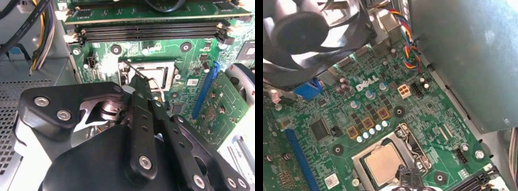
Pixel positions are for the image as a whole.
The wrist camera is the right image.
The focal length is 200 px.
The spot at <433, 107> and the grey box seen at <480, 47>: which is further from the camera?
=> Farther: the spot at <433, 107>
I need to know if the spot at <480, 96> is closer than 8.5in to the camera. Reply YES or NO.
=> YES
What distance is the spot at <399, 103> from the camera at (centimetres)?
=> 22.1cm or so.
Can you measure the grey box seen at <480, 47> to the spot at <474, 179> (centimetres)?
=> Best guess: 12.9cm.
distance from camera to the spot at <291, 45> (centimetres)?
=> Close to 14.1cm.
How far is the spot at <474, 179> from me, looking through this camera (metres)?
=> It's roughly 0.184m from the lens.
